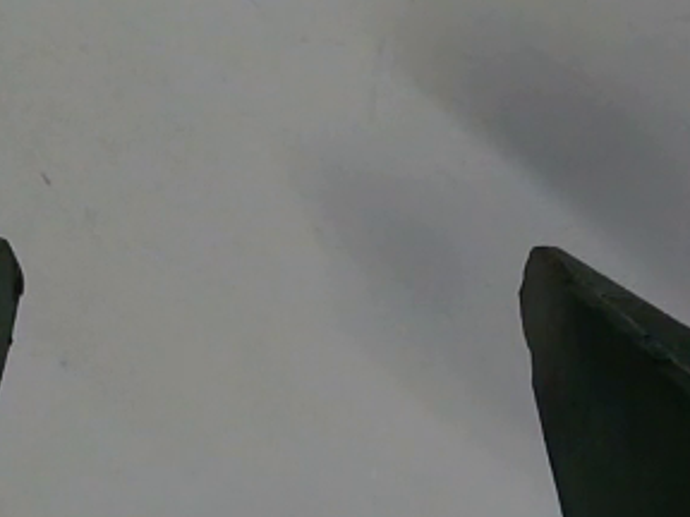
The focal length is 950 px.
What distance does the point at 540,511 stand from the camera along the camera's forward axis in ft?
0.845

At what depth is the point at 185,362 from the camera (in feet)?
0.915

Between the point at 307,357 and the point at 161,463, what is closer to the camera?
the point at 307,357

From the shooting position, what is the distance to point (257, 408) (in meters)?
0.277

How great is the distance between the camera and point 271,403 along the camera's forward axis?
274 mm

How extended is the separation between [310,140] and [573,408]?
113 millimetres

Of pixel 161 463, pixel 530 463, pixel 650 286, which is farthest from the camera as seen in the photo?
pixel 161 463

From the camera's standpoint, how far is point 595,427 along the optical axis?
0.116 metres

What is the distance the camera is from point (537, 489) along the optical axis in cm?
25.4

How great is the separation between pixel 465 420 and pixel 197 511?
11.1cm

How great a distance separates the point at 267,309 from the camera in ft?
0.836

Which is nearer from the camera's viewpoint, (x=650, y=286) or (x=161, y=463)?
(x=650, y=286)

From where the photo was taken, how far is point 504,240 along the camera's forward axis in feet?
0.708

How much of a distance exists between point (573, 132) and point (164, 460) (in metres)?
0.178

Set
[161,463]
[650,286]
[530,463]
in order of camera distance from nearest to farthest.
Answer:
[650,286], [530,463], [161,463]

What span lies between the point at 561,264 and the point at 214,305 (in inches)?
5.69

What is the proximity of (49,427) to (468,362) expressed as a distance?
15.8 centimetres

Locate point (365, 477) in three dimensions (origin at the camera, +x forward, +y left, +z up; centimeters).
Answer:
(27.6, -0.5, -6.1)

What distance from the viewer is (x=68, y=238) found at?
269 millimetres

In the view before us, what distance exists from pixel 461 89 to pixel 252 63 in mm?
49

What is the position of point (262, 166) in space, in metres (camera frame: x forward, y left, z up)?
(0.230, 0.020, 0.023)

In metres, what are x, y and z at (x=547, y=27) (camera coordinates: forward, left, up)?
(0.185, -0.040, 0.046)
